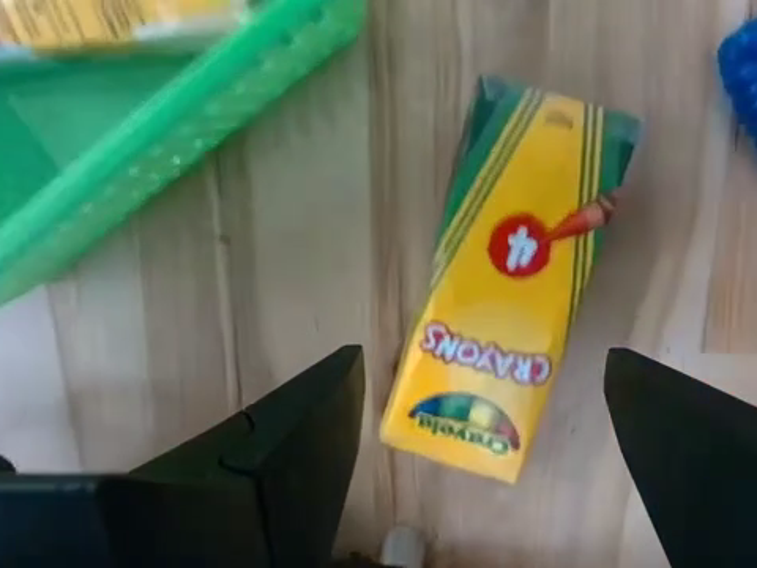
> How far does the TCP still need to travel forward to reach the level of the yellow crayon pack at (546, 149)? No need to be exact.
about 21 millimeters
> How far does the TCP still need to travel forward to reach the level of the green basket at (62, 139)? No need to be exact.
about 47 millimeters
> The gripper should point straight at the yellow crayon pack at (546, 149). How far must it move in each in-plane direction? No need to be exact.
right by 15 millimeters, up by 46 millimeters
> Operator question: how far should I jog the arm left/right and up/down to center on the green basket at (62, 139)? No need to be exact.
left by 113 millimeters, up by 46 millimeters
